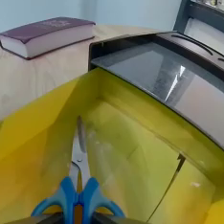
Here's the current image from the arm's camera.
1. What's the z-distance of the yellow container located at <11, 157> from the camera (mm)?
117 millimeters from the camera.
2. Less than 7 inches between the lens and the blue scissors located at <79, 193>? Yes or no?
yes
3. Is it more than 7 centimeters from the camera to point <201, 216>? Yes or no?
yes
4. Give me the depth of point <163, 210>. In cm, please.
I'd say 11 centimeters.
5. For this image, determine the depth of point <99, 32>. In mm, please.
The camera is 480 millimeters from point <99, 32>.
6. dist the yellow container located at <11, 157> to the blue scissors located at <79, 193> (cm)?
About 8 centimeters.
